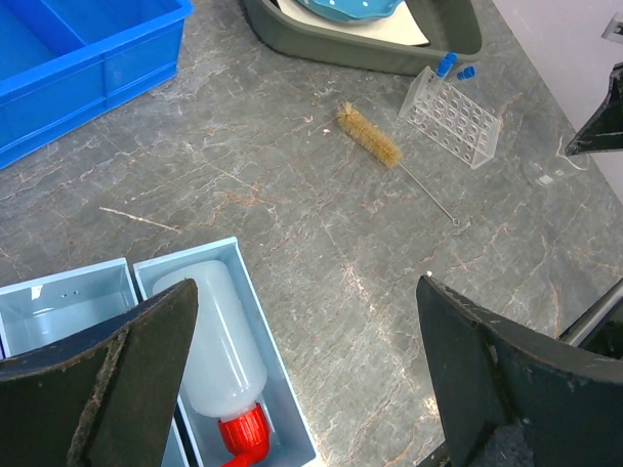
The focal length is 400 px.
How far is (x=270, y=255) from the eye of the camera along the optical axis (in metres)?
0.387

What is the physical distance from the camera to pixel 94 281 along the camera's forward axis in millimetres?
269

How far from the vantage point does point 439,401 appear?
12.4cm

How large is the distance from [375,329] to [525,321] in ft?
0.717

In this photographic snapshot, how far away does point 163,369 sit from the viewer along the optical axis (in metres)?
0.113

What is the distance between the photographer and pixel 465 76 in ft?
1.600

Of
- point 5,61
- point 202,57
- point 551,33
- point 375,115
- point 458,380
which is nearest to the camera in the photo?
point 458,380

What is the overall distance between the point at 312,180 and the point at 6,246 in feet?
0.909

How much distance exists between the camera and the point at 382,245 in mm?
446

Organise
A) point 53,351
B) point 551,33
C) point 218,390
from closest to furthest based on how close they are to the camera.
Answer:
point 53,351 → point 218,390 → point 551,33

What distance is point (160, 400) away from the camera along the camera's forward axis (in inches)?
4.35

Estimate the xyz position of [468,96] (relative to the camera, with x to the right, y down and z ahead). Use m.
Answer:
(0.239, -0.208, 0.609)

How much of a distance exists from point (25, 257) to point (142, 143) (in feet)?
0.454

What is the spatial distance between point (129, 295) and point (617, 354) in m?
0.578

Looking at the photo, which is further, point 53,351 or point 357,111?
point 357,111

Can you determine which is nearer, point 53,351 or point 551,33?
point 53,351

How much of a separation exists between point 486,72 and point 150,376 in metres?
0.706

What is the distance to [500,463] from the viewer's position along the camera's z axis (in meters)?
0.084

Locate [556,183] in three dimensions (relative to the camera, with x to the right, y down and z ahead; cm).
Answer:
(38.3, -7.7, 62.2)

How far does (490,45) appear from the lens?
2.253ft

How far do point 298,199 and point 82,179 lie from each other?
0.656ft

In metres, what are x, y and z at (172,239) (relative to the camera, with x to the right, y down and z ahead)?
(-0.123, 0.005, 0.355)

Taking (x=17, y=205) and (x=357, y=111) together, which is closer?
(x=17, y=205)
